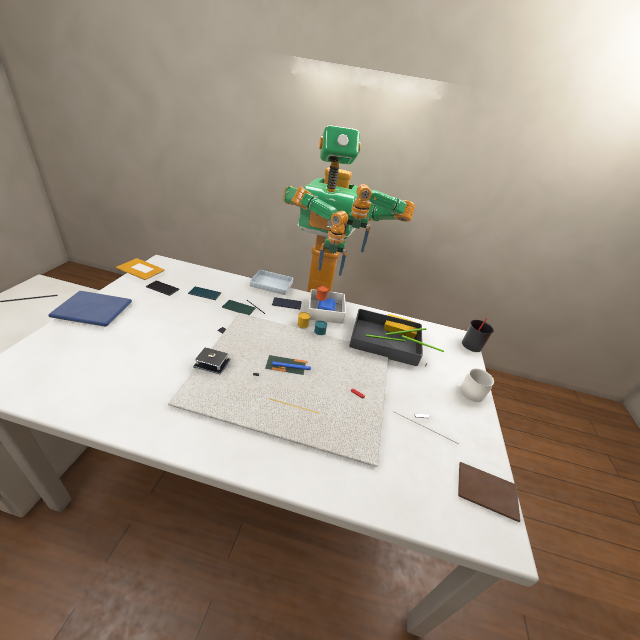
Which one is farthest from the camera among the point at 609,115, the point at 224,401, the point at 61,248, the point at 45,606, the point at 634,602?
the point at 61,248

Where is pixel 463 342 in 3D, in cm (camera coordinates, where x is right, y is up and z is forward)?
(62.5, -9.8, 145.4)

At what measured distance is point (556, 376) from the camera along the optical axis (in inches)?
96.72

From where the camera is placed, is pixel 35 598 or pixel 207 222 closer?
pixel 35 598

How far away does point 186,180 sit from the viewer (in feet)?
7.44

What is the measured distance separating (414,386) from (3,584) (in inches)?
64.59

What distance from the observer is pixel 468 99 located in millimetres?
1684

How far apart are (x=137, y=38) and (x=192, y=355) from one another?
1.92 meters

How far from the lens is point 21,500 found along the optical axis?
1333mm

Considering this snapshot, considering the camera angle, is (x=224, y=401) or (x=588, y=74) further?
(x=588, y=74)

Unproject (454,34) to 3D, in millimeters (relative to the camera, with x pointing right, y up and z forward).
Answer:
(630, 1338, 1563)

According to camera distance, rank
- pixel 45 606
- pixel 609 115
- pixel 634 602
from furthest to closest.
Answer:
pixel 609 115 > pixel 634 602 > pixel 45 606

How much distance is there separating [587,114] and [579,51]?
0.895 ft

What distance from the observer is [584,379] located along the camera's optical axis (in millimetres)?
2417

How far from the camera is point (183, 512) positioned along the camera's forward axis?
1.47 meters

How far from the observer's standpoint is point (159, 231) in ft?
8.36

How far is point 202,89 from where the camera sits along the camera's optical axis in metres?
1.94

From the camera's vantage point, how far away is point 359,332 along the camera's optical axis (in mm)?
1419

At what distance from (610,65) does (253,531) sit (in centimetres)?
260.9

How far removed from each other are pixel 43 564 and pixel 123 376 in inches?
34.25

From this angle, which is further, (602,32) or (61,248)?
(61,248)

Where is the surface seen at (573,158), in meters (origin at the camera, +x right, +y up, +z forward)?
(1.307, 0.833, 1.720)

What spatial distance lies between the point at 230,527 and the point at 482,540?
1.06m
